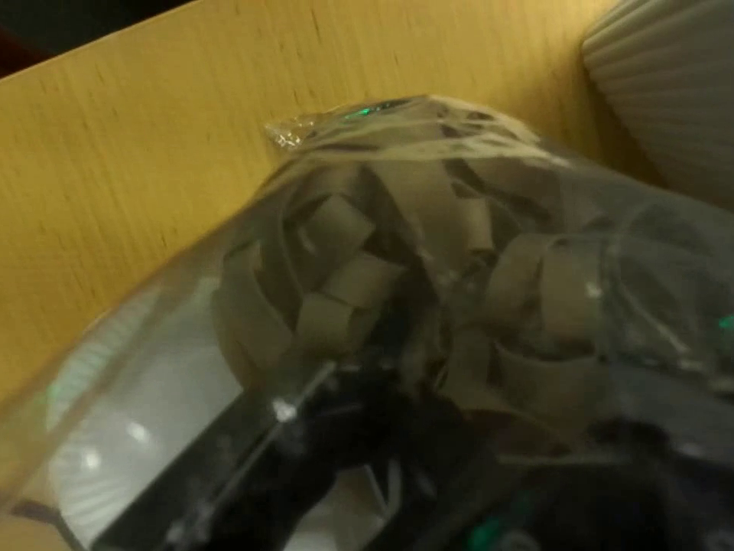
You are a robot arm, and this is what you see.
### From this vantage point, how far off is the spot at pixel [102, 285]? Give it in cm. Number only.
30.6

### From this vantage point, how far off is the spot at pixel [169, 91]? Give it in cm. Number only.
27.4

### From this vantage point, how far off is the spot at pixel [720, 64]? Give it in cm. Number only.
11.1

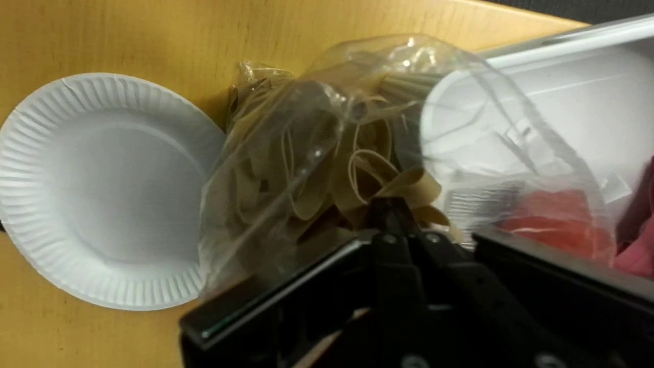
### From this vantage point, how far off is the spot at pixel [23, 347]? Give it in cm. Number only.
40.3

### From this vantage point, how far off is the spot at pixel [104, 251]? Give it in cm. Number only.
36.6

### From this vantage point, how far off is the spot at pixel [122, 123]? Give it in cm. Number only.
32.7

